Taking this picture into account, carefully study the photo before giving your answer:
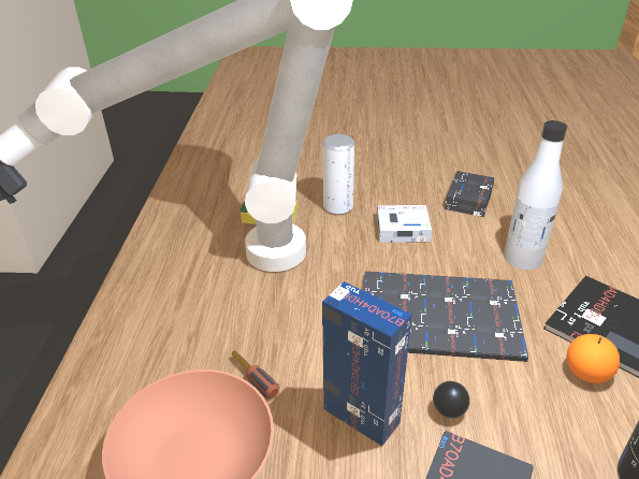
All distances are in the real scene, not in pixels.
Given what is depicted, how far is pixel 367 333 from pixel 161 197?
2.084 ft

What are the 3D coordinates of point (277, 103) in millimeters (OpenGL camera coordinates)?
(-55, 179, -783)

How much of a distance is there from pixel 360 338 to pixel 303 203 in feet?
1.660

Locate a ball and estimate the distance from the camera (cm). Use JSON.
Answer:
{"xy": [451, 400], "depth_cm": 68.4}

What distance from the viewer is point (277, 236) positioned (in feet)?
2.972

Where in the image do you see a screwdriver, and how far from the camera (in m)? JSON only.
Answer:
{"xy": [258, 377], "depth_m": 0.737}

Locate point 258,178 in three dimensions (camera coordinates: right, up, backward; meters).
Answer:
(-0.087, 0.086, -0.846)

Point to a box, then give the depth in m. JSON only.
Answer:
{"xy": [364, 360], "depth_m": 0.618}

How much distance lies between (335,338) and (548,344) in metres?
0.337

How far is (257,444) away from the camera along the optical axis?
66.3cm

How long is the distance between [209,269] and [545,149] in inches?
20.63

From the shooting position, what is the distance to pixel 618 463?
0.654 metres

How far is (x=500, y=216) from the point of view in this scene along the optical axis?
1036 mm

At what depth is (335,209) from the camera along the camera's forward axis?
40.83 inches

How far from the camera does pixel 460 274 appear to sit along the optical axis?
0.916 metres

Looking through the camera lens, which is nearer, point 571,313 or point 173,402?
point 173,402

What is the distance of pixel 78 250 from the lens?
7.067 ft

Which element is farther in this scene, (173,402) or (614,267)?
(614,267)

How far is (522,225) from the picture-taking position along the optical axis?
881 millimetres
